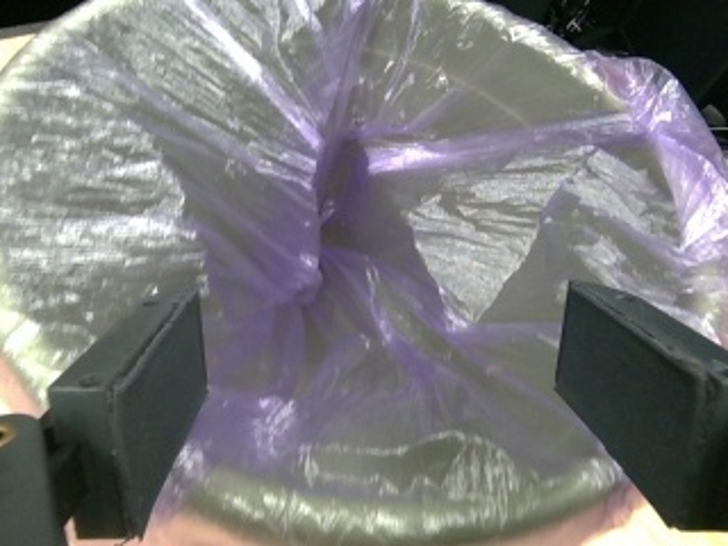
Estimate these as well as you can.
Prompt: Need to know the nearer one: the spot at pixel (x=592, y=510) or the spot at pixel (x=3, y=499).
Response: the spot at pixel (x=3, y=499)

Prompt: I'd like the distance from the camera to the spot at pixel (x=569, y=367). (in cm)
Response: 9.2 centimeters

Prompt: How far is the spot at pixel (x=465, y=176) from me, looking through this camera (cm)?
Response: 20.0 centimeters

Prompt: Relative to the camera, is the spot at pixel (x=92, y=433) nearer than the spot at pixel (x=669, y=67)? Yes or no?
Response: yes

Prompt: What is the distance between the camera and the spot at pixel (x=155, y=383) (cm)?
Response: 7.0 centimeters

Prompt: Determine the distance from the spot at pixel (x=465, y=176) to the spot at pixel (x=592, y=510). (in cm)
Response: 13.2 centimeters

